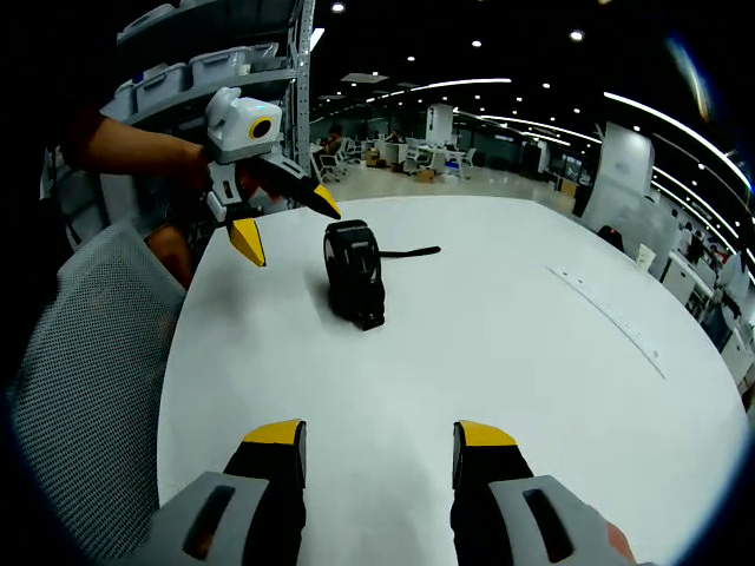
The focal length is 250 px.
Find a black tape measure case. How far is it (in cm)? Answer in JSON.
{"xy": [352, 254], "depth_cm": 22.5}
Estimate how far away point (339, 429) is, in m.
0.163
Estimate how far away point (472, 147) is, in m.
4.639
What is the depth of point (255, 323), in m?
0.246
